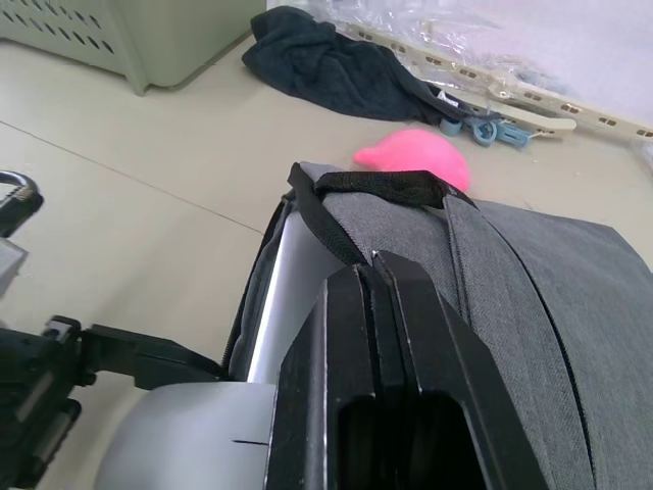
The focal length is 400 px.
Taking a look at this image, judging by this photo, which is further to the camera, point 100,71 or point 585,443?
point 100,71

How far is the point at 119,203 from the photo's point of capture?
332mm

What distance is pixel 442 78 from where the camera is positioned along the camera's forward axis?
471mm

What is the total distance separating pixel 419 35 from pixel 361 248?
47.4 cm

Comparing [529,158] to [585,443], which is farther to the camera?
[529,158]

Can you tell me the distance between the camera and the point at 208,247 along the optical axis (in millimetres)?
313

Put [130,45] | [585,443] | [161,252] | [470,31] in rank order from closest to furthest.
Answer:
[585,443]
[161,252]
[130,45]
[470,31]

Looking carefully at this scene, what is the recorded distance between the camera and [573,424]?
0.094 meters

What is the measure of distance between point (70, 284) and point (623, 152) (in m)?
0.581

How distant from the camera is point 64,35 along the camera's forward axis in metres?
0.433

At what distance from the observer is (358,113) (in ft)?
1.520

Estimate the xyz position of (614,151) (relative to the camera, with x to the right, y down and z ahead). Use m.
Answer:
(0.344, -0.108, 0.470)

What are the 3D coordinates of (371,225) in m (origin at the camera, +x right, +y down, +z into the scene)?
(0.014, -0.005, 0.120)

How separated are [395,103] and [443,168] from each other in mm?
145

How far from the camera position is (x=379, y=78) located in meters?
0.462

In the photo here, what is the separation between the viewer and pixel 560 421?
94 mm

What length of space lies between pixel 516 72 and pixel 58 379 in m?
0.572

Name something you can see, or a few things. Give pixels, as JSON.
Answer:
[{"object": "black strap handle", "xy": [378, 189]}]
